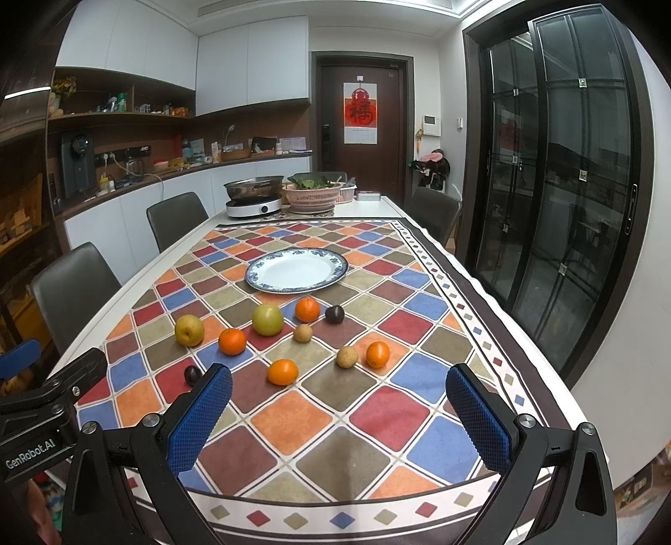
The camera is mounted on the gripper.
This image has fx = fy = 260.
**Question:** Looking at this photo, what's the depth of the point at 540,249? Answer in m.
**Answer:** 1.146m

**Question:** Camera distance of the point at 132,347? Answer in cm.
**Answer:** 32.7cm

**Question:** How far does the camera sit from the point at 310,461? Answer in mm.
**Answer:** 206mm

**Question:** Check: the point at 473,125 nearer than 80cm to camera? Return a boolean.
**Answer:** false

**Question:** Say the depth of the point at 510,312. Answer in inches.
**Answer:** 57.1in

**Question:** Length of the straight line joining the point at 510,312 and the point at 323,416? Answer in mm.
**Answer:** 1664mm

